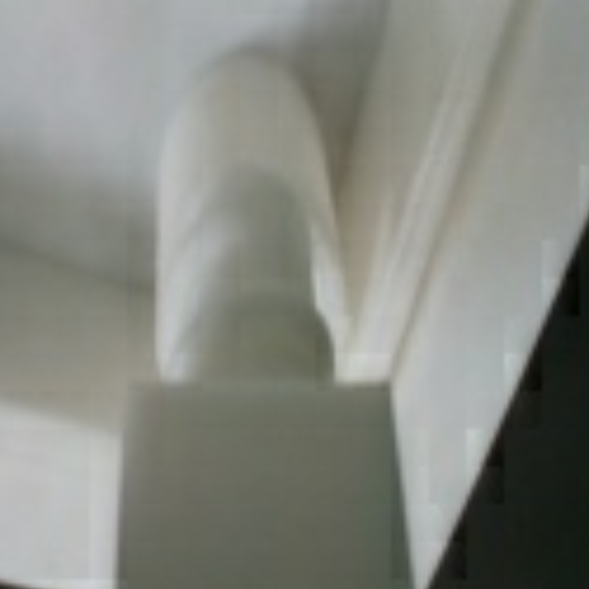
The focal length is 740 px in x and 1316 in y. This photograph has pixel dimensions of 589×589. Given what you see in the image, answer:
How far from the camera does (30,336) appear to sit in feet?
0.436

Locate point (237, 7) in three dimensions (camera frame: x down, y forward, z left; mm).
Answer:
(-28, 132, 10)

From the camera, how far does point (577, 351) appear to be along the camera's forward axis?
177mm

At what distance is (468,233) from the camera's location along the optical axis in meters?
0.124

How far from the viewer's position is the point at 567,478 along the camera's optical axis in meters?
0.192

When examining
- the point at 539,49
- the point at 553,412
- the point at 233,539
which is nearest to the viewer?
the point at 233,539

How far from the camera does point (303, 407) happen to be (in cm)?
7.4

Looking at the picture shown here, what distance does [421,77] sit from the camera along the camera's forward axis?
0.121 metres

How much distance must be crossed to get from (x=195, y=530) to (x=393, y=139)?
2.75 inches

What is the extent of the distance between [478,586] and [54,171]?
0.420 ft

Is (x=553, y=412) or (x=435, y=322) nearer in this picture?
(x=435, y=322)

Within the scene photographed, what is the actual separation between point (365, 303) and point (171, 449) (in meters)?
0.065

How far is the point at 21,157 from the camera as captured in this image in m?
0.135

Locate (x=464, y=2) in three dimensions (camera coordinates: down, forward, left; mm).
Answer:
(-23, 111, -24)

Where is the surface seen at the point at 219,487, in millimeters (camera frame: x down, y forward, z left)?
(10, 71, 7)

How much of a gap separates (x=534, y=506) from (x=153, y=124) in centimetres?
11.4

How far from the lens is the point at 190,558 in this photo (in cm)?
6.9

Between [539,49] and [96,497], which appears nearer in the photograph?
[539,49]

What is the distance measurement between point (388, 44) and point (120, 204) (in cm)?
5.3

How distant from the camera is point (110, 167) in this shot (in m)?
0.139

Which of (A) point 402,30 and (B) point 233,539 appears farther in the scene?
(A) point 402,30

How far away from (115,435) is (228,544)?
6.6cm

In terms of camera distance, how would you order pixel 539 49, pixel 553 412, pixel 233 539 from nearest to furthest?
pixel 233 539, pixel 539 49, pixel 553 412
